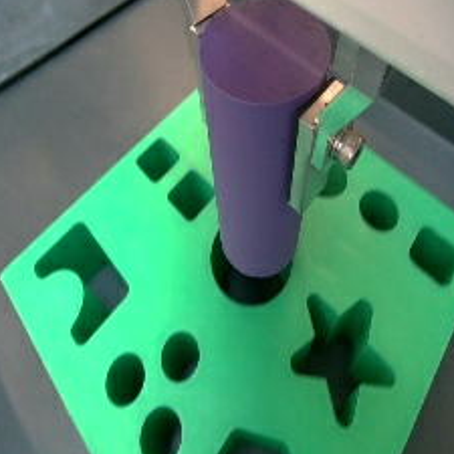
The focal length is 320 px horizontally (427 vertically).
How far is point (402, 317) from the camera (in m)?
0.183
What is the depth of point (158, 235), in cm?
21.3
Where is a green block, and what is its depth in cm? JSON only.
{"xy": [335, 372], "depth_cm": 21.7}
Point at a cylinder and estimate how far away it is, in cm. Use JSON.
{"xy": [265, 59], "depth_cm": 11.5}
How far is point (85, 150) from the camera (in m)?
0.317
